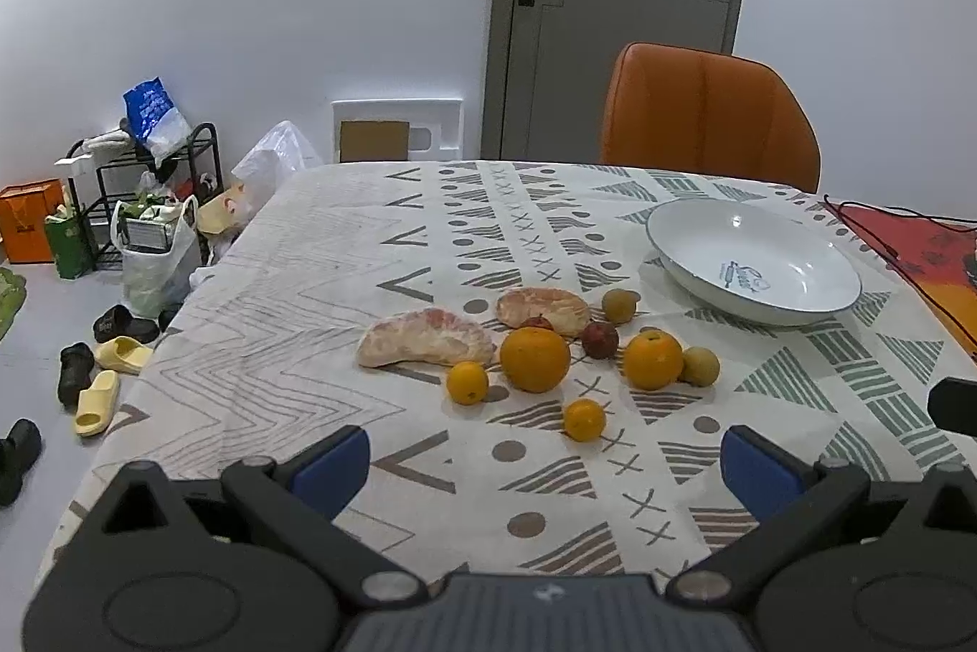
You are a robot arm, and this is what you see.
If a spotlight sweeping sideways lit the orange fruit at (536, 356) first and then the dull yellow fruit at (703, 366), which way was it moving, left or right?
Right
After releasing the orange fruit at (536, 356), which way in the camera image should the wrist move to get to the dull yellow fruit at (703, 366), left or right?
Right
